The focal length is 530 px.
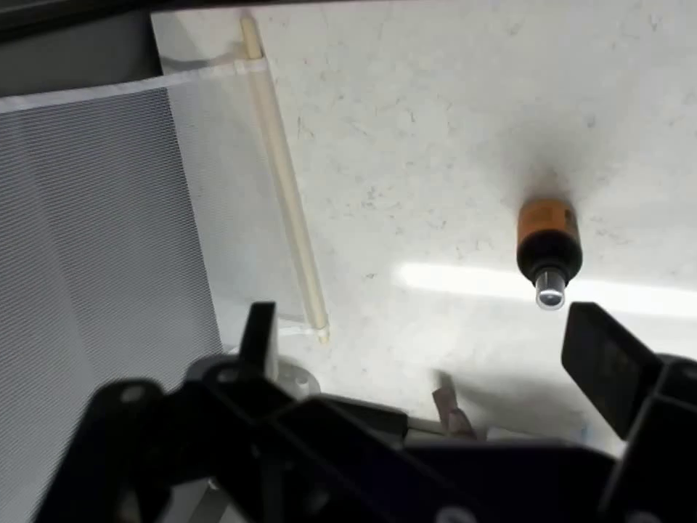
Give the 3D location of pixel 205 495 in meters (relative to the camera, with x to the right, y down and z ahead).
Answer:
(-0.205, 0.336, 0.753)

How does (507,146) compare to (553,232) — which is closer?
(553,232)

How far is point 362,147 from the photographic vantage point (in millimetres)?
495

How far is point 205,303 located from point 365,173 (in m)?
0.26

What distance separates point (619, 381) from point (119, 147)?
17.67 inches

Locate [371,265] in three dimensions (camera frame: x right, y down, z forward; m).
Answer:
(0.023, 0.004, 0.562)

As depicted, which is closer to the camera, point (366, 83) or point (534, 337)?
point (366, 83)

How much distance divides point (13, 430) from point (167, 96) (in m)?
0.33

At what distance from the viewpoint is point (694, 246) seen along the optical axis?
0.47 m

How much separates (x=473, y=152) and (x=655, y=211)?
0.16 m

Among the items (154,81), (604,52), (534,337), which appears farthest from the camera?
(534,337)

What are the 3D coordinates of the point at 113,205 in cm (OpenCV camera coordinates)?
(-20.9, -4.9, 46.3)

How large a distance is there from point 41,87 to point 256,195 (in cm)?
21.9

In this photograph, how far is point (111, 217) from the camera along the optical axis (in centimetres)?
45.9

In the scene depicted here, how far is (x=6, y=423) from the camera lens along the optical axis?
36.5 cm

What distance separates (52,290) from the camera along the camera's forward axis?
1.311 ft

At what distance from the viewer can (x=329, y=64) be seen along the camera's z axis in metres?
0.46

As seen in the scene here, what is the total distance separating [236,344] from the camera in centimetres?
68.2

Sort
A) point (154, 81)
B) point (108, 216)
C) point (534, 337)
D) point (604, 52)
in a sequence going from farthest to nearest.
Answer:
point (534, 337) → point (154, 81) → point (108, 216) → point (604, 52)

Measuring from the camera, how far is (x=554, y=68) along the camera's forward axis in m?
0.42

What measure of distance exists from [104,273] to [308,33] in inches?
10.71

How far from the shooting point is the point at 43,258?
0.39m
